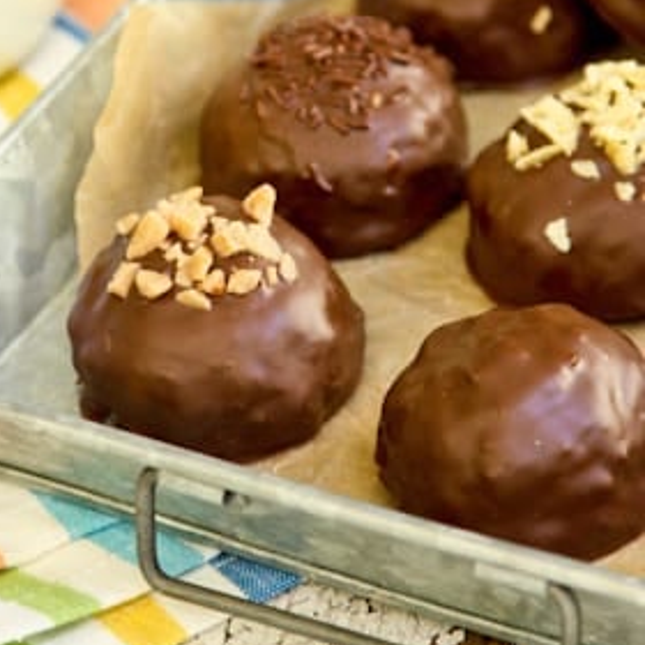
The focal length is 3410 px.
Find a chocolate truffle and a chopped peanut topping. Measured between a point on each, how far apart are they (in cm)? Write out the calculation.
Chocolate truffle: at (215, 328), depth ~ 59.4 cm
Chopped peanut topping: at (201, 249), depth ~ 60.4 cm
Gap across the image ~ 1.3 cm
Depth gap = 60.4 - 59.4 = 1.0 cm
Straight-line distance = sqrt(gap across the image**2 + depth gap**2) = sqrt(1.3**2 + 1.0**2) = 1.6 cm
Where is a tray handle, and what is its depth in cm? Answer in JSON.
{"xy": [362, 639], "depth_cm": 54.9}
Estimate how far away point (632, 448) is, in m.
0.571
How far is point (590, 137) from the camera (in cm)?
62.8
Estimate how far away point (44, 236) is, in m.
0.649
